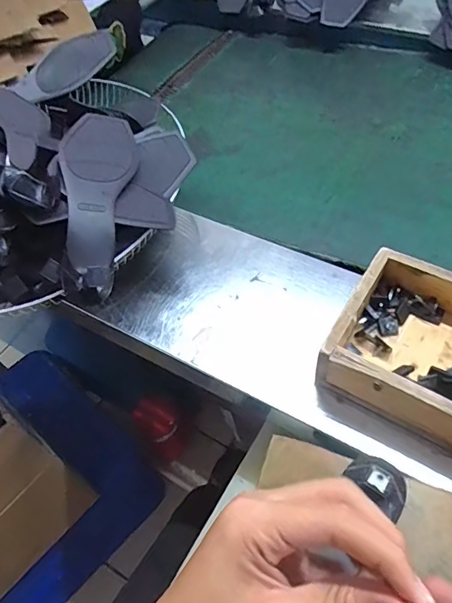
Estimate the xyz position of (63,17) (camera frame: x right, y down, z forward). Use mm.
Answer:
(-323, -564, 914)

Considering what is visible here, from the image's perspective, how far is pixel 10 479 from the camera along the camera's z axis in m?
0.659

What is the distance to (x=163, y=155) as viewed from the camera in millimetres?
541

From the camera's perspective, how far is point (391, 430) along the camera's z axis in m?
0.431

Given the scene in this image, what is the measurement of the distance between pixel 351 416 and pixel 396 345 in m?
0.087

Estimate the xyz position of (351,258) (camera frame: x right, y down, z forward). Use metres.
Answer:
(0.162, -0.056, 0.595)

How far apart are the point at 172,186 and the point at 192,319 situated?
0.516ft

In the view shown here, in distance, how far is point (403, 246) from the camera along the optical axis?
0.588 meters

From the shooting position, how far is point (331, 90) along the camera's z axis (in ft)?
2.690

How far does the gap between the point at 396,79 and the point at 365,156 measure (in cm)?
22.1

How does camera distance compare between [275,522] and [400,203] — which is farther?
[400,203]

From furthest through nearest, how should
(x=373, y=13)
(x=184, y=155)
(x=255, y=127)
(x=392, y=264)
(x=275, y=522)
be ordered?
(x=373, y=13) → (x=255, y=127) → (x=184, y=155) → (x=392, y=264) → (x=275, y=522)

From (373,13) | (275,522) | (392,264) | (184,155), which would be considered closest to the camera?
(275,522)

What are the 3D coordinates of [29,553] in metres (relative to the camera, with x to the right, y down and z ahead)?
(-0.337, 0.433, 0.792)

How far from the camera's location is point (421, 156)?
69.3cm

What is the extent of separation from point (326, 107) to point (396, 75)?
15.2 centimetres

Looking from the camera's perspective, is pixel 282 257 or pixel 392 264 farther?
pixel 282 257

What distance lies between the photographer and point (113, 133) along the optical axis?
52.4cm

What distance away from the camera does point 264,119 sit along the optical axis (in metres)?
0.799

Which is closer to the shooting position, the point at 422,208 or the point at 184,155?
the point at 184,155

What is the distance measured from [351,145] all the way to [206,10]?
0.725 m

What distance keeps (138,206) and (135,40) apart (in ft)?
2.514

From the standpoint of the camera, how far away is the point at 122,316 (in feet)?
1.748
